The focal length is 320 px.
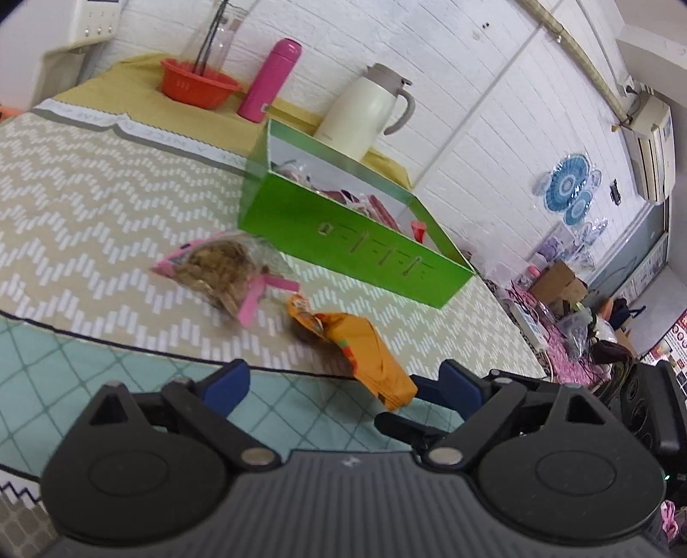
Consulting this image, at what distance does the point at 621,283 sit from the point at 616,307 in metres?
0.256

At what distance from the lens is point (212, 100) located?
476mm

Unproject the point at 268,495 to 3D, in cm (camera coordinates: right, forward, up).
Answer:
(-1.5, 4.7, -3.8)

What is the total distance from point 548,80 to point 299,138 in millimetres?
945

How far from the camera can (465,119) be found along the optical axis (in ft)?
2.699

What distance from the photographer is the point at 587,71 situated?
71.3 centimetres

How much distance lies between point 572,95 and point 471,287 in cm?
95.1

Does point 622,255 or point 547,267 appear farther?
point 622,255

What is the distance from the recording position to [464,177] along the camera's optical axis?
976mm

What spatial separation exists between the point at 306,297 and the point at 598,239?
80.68 inches

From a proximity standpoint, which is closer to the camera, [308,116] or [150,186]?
[150,186]

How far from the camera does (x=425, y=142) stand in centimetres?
85.1

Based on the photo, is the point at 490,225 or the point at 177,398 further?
the point at 490,225

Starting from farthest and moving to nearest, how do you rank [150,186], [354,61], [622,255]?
[622,255] → [354,61] → [150,186]

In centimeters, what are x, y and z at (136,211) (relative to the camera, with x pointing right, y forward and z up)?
(-17.7, 21.1, 6.0)

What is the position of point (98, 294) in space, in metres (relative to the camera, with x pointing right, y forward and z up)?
(-0.153, 0.146, -0.006)

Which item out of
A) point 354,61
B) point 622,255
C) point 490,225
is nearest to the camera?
point 354,61

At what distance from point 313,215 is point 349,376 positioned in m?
0.140

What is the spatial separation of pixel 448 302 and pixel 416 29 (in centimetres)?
68.0

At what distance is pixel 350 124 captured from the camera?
0.645 meters

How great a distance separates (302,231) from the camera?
284 millimetres

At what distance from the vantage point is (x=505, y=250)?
4.301 feet

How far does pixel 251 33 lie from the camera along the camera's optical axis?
1.684 ft
